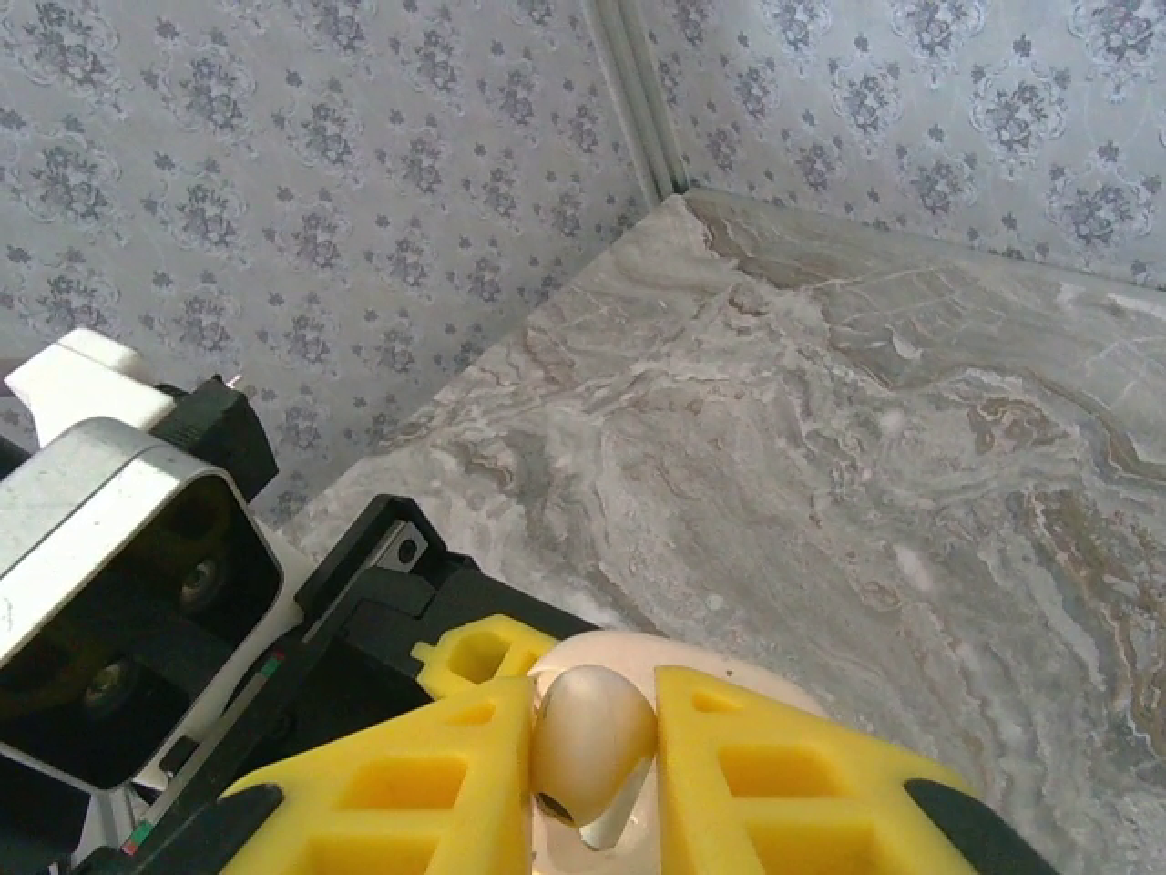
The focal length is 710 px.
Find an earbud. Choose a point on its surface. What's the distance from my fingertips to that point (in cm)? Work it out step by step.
Where the fingertips would meet: pixel (593, 707), depth ~ 9.3 cm
Earbud: pixel (593, 746), depth ~ 8.4 cm
Ahead = object depth - fingertip depth = 8.4 - 9.3 = -0.9 cm
Right of the fingertips ~ 0.0 cm
Down from the fingertips ~ 0.1 cm
Total distance = sqrt(ahead**2 + right**2 + down**2) = sqrt((-0.9)**2 + 0.0**2 + 0.1**2) = 0.9 cm
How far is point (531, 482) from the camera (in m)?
0.556
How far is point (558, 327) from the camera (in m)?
0.679
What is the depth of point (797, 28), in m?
0.561
